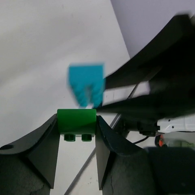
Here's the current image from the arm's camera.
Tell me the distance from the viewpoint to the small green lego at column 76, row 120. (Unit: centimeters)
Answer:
12.6 cm
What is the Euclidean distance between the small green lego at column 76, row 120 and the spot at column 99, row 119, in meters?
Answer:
0.018 m
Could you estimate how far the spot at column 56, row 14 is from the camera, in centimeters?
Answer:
41.1 cm
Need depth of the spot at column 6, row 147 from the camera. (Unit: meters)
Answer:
0.069 m
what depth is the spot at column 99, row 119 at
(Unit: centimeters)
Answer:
12.7 cm
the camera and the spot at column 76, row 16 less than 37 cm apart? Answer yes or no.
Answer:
no
